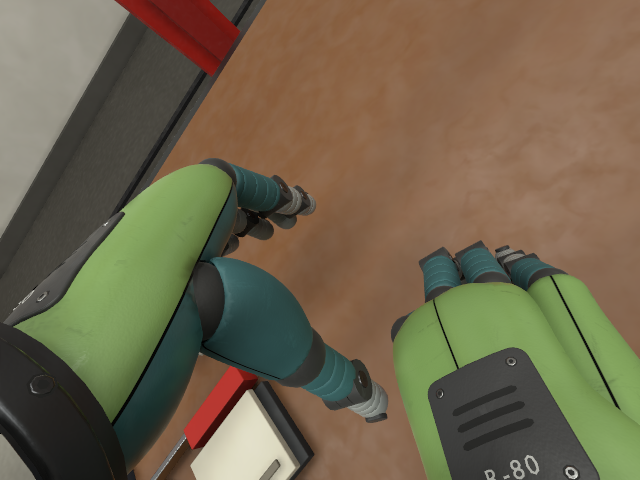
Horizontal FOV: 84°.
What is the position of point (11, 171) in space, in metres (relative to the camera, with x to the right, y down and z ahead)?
(-3.190, -0.708, 3.693)

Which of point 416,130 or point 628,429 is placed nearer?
point 628,429

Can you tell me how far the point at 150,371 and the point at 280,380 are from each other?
58mm

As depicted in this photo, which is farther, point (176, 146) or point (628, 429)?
point (176, 146)

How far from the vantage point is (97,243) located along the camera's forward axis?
91 millimetres

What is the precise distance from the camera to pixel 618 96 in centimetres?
36.9

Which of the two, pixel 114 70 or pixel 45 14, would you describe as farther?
pixel 114 70

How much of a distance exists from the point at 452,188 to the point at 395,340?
0.336 m

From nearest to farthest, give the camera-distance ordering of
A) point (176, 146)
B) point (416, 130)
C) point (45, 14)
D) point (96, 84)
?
point (416, 130)
point (176, 146)
point (45, 14)
point (96, 84)

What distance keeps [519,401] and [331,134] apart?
0.535m

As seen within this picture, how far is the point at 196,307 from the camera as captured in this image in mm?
90

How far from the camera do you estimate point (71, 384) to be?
0.062 m

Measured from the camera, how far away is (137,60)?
357.9 centimetres

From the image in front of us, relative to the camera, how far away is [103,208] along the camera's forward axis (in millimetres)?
3069

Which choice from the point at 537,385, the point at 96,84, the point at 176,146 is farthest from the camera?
the point at 96,84

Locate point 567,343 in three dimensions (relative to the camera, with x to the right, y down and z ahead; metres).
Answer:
(0.075, 0.032, 0.109)

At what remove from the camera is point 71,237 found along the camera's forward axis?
3291 mm

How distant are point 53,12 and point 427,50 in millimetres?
4147

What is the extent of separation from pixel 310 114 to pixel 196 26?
1.207 meters

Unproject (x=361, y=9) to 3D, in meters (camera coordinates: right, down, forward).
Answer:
(0.073, -0.405, 0.628)

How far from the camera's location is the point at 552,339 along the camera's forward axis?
0.366 feet

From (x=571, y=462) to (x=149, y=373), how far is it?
0.318 ft

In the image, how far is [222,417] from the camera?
52.9 cm
